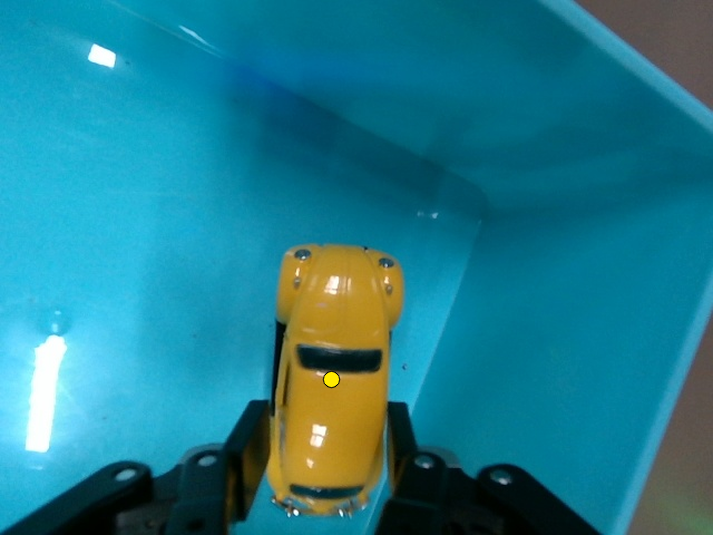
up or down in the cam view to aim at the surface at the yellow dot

up

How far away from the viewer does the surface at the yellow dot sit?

14.4 cm

